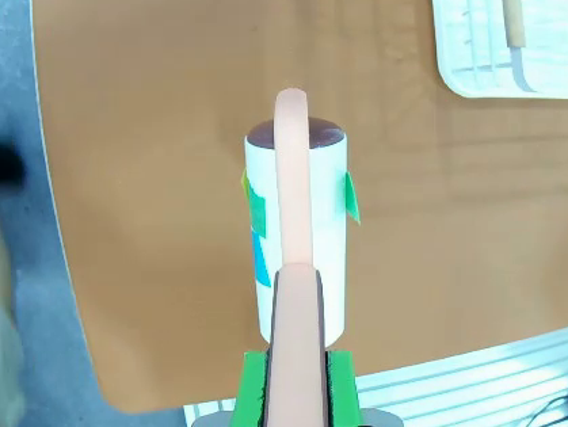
how much farther is the spot at [509, 405] compared to the spot at [495, 201]
Options: 6.2 in | 10.4 in
6.2 in
Can you estimate how far the spot at [509, 405] is from the spot at [495, 201]?
Options: 4.2 in | 2.3 in | 7.6 in | 13.6 in
13.6 in
If I'm looking through this camera, how far away is the spot at [168, 185]?
Options: 16.1 in | 31.6 in
16.1 in
Depth comparison between the spot at [476, 366] and the spot at [545, 331]: which is farther?
Options: the spot at [545, 331] | the spot at [476, 366]
the spot at [476, 366]
Now determine: the spot at [71, 363] or the spot at [381, 77], which is farther from the camera?
Options: the spot at [71, 363] | the spot at [381, 77]
the spot at [71, 363]
